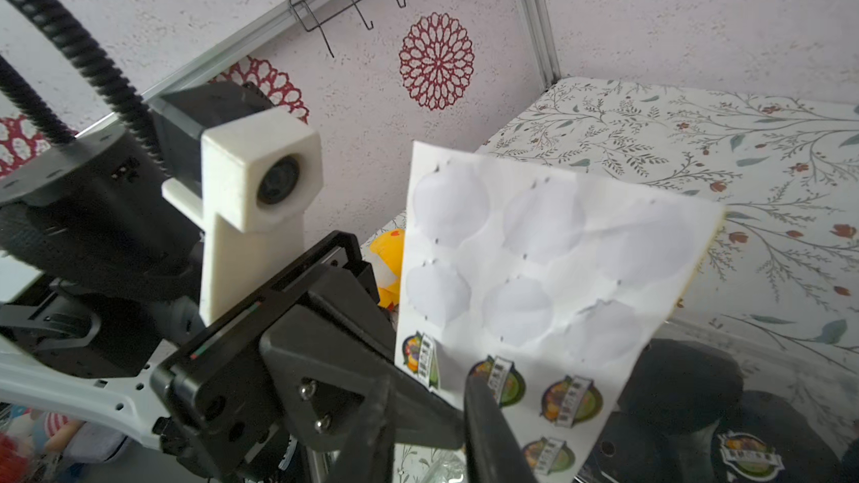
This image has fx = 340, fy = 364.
The distance from the fingertips to the sheet at (541,274) is 4.6 centimetres.
